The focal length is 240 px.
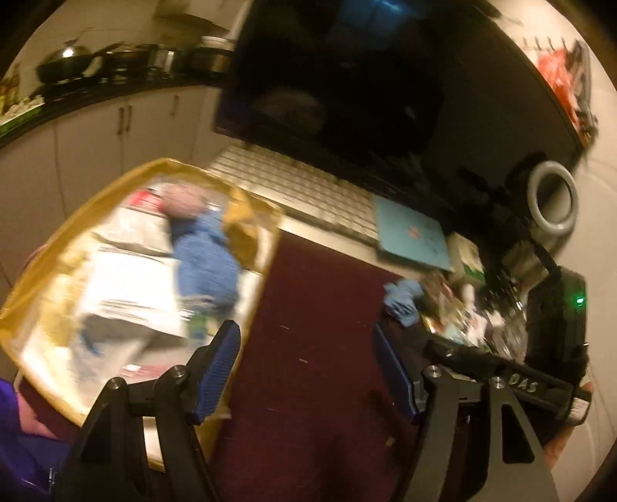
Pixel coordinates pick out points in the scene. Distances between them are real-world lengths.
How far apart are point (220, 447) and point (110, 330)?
106 mm

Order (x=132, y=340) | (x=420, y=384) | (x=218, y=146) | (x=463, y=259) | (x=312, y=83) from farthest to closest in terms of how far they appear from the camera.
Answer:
(x=218, y=146), (x=463, y=259), (x=312, y=83), (x=132, y=340), (x=420, y=384)

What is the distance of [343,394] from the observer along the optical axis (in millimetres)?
185

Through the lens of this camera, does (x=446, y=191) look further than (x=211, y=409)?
Yes

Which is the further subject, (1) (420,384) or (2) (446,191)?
(2) (446,191)

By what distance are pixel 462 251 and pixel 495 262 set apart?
0.403ft

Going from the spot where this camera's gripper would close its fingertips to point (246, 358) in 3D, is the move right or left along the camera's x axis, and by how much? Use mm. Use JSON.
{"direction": "left", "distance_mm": 49}

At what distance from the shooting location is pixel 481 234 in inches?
16.29

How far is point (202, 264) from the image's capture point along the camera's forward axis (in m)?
0.163

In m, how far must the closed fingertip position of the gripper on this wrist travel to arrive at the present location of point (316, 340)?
0.096

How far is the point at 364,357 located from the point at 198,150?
1745 millimetres

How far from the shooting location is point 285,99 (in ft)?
1.074

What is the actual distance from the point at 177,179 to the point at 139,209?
0.396 ft

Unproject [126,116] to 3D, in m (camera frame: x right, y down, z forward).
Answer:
(-0.795, -0.637, 0.674)

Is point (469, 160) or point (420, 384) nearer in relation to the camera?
point (420, 384)

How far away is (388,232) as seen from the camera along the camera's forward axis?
364mm

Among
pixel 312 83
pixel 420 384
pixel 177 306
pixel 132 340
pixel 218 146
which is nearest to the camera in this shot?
pixel 420 384

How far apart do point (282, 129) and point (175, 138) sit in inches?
48.15

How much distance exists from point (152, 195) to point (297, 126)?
0.891ft

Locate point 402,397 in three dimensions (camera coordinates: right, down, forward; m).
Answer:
(0.034, 0.048, 0.070)

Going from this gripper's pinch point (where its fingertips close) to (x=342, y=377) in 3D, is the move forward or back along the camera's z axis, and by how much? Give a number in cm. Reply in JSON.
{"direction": "forward", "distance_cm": 6.8}

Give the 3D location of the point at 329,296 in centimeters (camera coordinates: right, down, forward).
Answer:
(2.5, 3.9, 26.5)

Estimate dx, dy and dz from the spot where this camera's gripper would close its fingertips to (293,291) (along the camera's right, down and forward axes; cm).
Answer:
(-1.4, -0.3, 12.0)

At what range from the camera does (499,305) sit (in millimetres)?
357

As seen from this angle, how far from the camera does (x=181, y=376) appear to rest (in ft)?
0.223

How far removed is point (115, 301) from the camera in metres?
0.108

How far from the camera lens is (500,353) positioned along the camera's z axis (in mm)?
301
